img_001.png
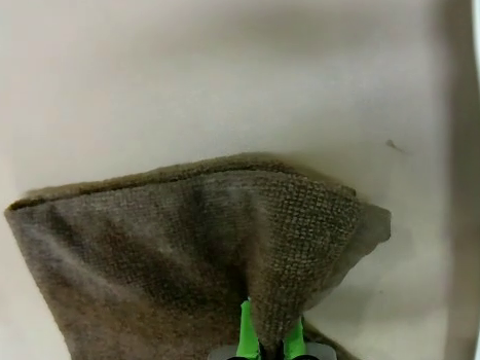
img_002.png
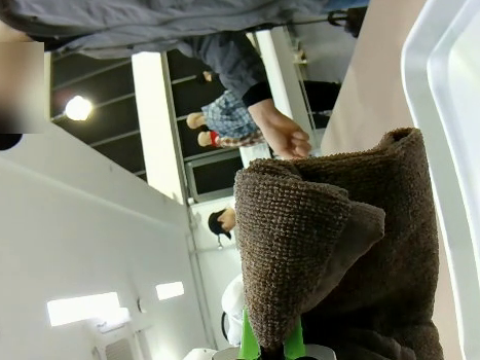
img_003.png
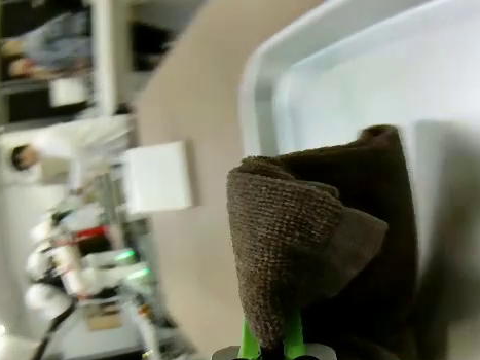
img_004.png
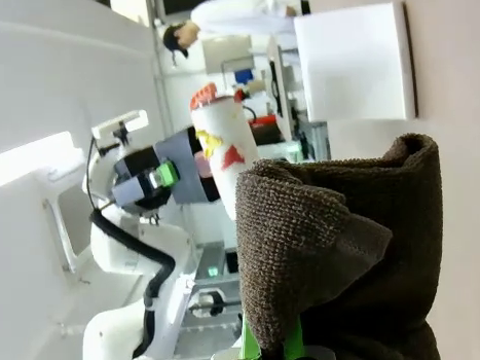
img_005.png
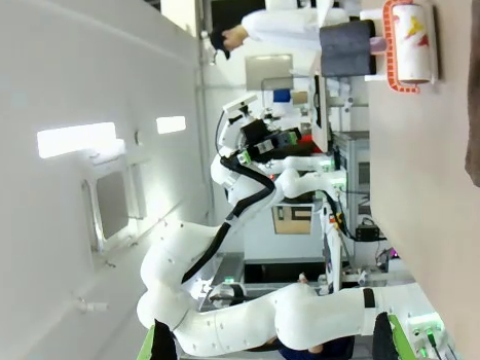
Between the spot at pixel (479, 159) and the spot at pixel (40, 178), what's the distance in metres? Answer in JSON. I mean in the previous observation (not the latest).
{"answer_m": 2.727}
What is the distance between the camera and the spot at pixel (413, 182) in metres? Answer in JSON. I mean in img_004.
{"answer_m": 0.132}
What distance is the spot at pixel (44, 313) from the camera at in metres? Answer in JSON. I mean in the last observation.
{"answer_m": 2.017}
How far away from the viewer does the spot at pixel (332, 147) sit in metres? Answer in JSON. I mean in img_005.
{"answer_m": 2.531}
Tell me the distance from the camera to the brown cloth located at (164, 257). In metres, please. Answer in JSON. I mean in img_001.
{"answer_m": 0.147}
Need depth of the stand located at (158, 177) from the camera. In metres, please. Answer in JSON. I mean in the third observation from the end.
{"answer_m": 0.600}
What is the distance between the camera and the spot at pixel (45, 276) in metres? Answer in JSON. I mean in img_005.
{"answer_m": 2.089}
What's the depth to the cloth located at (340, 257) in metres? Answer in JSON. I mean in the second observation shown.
{"answer_m": 0.110}
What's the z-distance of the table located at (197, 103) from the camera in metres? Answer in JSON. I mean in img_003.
{"answer_m": 0.522}
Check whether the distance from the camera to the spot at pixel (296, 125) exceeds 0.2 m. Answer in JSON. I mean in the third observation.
{"answer": true}
